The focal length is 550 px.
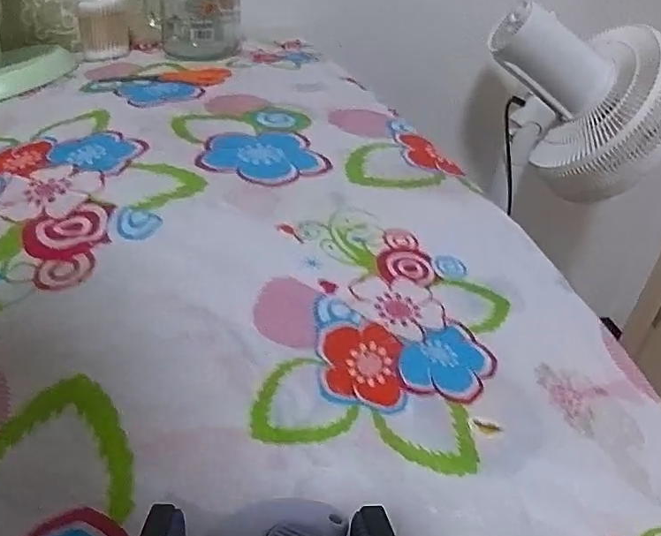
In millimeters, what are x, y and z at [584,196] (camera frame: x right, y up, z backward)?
(330, 106, -655)

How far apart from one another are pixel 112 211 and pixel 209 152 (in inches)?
3.43

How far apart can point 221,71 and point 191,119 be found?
13.6 centimetres

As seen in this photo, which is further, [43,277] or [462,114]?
[462,114]

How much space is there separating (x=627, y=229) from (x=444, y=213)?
3.222 feet

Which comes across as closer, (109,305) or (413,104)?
(109,305)

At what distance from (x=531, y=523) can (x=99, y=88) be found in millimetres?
473

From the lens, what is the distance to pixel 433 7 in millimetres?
703

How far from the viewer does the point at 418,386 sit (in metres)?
0.185

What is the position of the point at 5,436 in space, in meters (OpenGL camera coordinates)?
(-0.106, -0.052, -0.149)

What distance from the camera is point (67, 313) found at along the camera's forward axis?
0.199 m

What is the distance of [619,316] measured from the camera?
1.260m

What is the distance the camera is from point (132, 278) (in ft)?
0.723

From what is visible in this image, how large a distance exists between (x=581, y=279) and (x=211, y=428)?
44.95 inches

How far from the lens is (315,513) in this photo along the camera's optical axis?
0.112m

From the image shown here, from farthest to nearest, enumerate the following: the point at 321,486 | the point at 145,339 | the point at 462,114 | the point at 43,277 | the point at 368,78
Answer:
the point at 462,114 → the point at 368,78 → the point at 43,277 → the point at 145,339 → the point at 321,486

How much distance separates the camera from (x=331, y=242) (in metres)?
0.254

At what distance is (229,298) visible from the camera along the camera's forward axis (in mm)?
215

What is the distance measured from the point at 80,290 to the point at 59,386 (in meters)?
0.054

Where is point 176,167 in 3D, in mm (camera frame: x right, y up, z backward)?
(-89, 62, -311)

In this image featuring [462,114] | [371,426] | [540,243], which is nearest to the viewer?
[371,426]

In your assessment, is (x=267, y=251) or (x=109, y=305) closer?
(x=109, y=305)

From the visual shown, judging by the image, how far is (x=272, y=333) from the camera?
0.200 m
